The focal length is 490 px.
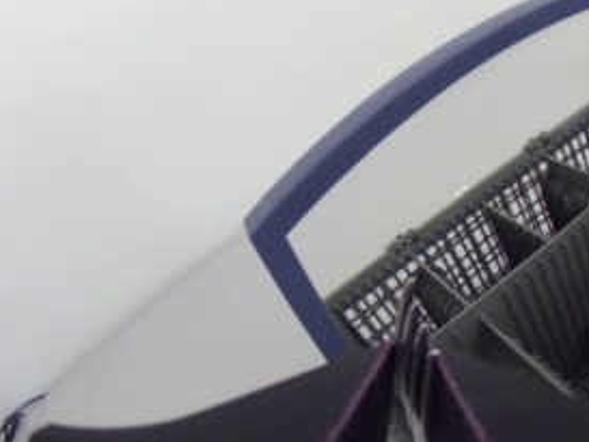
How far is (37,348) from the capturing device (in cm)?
72.5

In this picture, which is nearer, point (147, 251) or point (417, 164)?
point (417, 164)

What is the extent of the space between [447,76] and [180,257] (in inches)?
25.01

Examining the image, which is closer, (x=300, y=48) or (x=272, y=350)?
(x=272, y=350)

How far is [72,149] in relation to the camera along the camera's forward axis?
64.7 cm

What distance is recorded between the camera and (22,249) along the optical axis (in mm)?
671

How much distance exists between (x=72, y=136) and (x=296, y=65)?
0.336m

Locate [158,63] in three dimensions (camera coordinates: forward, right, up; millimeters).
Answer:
(636, -195, 214)

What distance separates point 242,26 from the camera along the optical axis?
0.644 metres

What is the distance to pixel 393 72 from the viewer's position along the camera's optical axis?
71.2 centimetres

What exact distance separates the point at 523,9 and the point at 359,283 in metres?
0.170

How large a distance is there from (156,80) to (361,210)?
33.6 centimetres

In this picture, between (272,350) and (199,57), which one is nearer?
(272,350)

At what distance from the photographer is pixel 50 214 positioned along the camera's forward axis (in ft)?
2.186

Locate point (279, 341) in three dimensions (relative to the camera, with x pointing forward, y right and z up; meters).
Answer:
(0.463, -0.017, -0.115)

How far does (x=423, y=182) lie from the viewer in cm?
53.9

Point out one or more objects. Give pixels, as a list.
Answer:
- fork (413, 393)

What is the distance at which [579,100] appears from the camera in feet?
1.599
